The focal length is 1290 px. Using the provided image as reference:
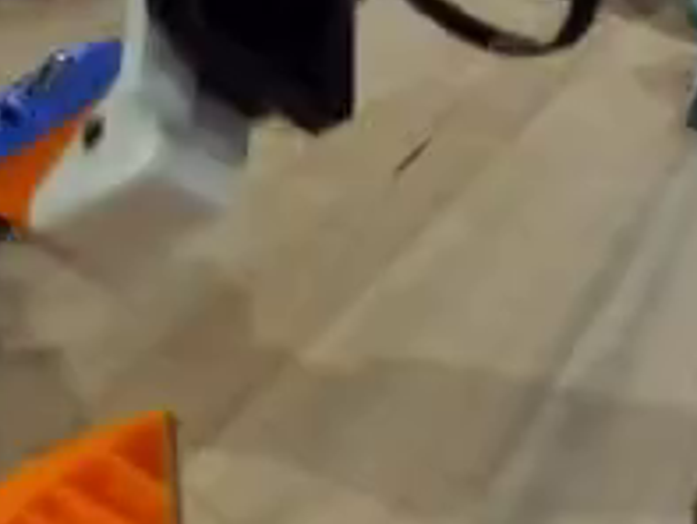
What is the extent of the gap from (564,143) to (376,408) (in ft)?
1.021

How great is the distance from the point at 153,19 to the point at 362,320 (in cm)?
23.2

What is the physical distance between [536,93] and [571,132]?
0.170 feet

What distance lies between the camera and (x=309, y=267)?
0.572 metres

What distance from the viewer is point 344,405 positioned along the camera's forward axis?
492 millimetres

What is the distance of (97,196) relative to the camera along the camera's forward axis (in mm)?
348

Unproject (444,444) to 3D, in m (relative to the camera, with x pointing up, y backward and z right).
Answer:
(-0.068, -0.486, 0.035)

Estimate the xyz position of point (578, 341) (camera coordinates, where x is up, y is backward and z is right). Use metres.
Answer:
(-0.035, -0.575, 0.096)

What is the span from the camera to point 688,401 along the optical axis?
0.554 meters

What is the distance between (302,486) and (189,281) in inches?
5.05

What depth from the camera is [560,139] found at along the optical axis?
76.5 cm

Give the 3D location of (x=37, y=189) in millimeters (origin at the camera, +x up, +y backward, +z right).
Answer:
(22, -370, -90)

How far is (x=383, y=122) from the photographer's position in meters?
0.728

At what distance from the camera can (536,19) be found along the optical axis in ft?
3.069

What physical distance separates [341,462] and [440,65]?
0.410 meters

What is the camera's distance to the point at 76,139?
0.362m

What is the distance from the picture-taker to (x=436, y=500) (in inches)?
17.94
